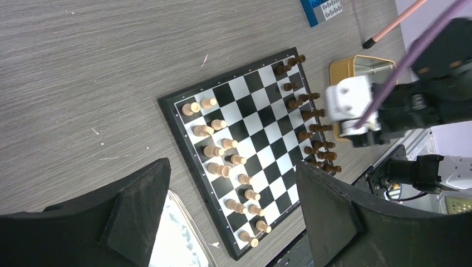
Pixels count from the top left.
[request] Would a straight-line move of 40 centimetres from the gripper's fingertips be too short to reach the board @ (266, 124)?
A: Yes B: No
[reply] B
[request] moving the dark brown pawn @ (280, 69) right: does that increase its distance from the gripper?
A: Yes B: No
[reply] A
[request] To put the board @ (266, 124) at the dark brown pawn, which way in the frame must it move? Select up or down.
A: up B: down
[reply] A
